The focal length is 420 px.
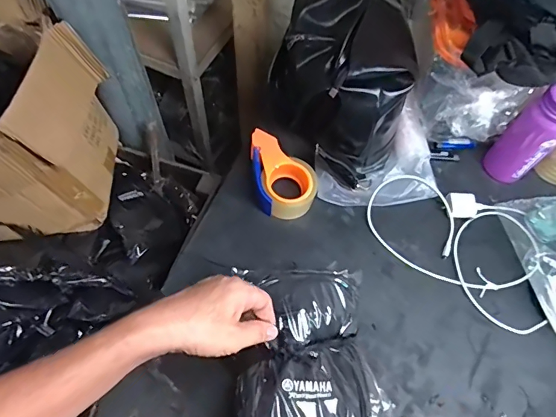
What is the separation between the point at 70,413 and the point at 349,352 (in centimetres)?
34.4

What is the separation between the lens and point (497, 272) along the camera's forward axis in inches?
28.40

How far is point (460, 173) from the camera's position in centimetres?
82.4

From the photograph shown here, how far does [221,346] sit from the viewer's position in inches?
16.01

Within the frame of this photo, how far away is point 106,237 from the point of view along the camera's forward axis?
90.3 cm

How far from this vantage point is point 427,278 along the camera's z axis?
705 mm

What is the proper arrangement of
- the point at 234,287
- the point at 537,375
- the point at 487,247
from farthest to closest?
the point at 487,247 → the point at 537,375 → the point at 234,287

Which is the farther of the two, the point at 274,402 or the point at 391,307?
the point at 391,307

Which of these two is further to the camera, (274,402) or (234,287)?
(274,402)

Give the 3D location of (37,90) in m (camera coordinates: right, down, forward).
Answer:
(-0.355, -0.173, 0.621)

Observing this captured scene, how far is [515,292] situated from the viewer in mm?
704

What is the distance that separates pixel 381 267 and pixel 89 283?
56.9cm

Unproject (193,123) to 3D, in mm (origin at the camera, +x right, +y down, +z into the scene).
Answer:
(-269, -268, 1337)

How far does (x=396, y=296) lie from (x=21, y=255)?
718 mm

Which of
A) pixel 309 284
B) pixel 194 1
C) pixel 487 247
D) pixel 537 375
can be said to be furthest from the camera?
pixel 194 1

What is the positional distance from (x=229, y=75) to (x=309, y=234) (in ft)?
2.854

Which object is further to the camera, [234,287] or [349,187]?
[349,187]

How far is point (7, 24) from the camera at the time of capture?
0.733 meters

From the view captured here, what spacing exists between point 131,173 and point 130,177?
0.010 m

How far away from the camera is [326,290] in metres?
0.567

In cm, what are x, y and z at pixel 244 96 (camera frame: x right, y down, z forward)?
(-9.1, -30.9, 116.5)

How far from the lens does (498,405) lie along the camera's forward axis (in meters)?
0.632

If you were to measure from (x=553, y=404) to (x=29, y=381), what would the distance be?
0.699 meters
